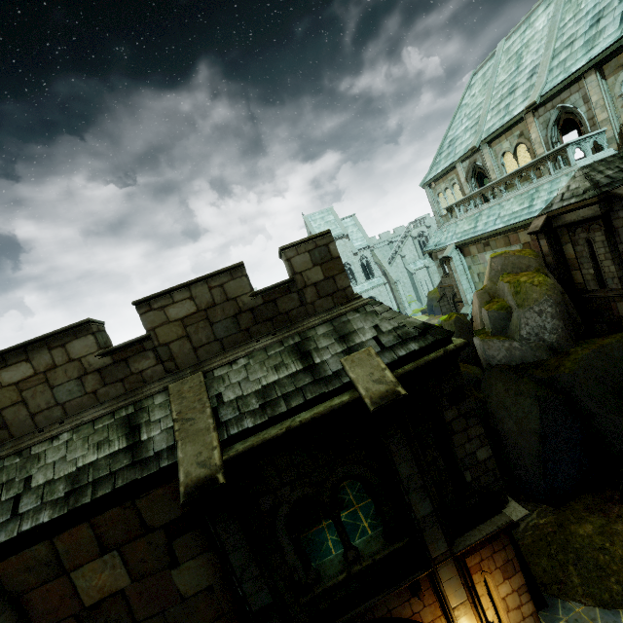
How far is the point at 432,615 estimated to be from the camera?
23.3 ft

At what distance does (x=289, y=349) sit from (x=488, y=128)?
2138cm

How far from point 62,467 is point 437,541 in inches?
319

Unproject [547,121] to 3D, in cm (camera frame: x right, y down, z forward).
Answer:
(1239, -999, 1634)

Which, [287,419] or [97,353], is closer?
[287,419]

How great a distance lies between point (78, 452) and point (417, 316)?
43.7 metres

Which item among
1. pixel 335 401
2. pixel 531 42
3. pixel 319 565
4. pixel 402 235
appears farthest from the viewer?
pixel 402 235

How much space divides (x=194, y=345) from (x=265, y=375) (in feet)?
6.22

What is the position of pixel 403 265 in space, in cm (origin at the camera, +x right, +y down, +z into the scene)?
(1600, -804, 5419)

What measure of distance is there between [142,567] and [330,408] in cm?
474

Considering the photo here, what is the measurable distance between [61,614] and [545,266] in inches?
803

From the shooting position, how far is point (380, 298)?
5191 centimetres

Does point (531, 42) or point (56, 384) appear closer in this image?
point (56, 384)

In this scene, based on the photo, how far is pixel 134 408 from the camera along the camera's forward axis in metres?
6.91

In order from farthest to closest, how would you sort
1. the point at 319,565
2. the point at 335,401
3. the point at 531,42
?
1. the point at 531,42
2. the point at 319,565
3. the point at 335,401

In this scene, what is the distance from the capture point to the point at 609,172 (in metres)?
13.3

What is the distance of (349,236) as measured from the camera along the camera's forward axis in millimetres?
52656

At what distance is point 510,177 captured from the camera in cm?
1708

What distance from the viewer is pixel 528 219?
15633 millimetres

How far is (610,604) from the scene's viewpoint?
9.23m

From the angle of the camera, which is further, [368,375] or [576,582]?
[576,582]

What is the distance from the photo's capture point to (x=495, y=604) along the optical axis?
7.84 m

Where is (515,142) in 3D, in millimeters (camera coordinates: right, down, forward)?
(12091, -10014, 18469)
